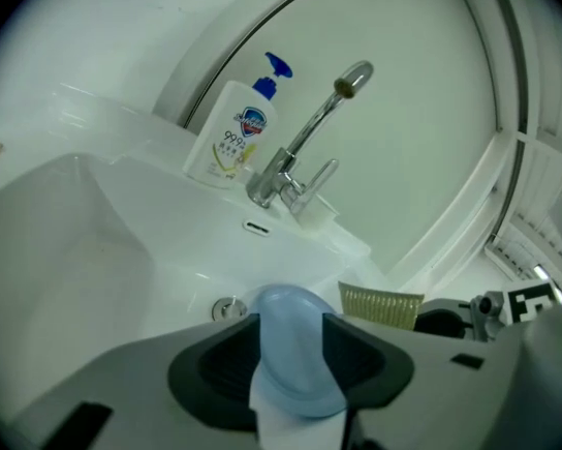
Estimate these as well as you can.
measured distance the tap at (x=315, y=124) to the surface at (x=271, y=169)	10.4 centimeters
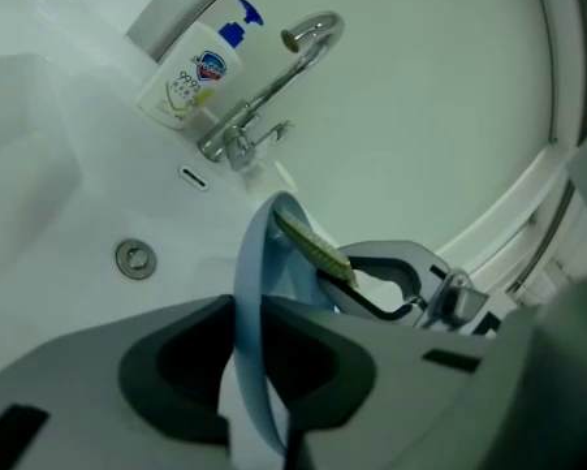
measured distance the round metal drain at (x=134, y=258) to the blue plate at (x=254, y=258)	24.3 centimeters
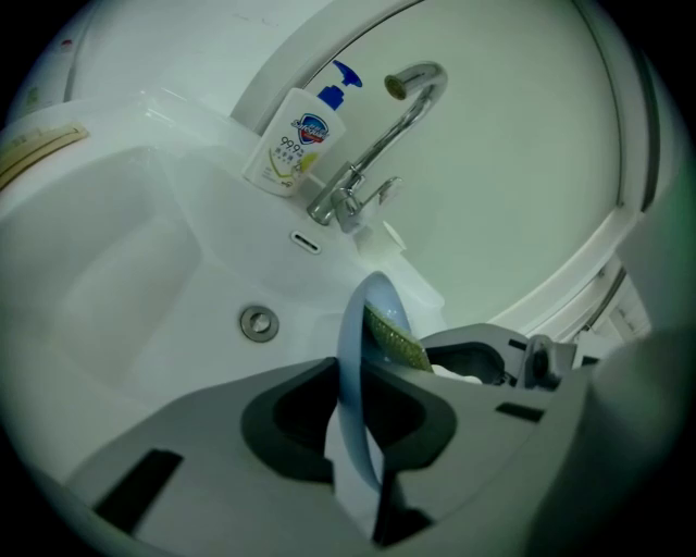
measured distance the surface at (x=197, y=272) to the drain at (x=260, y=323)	13.1 centimeters
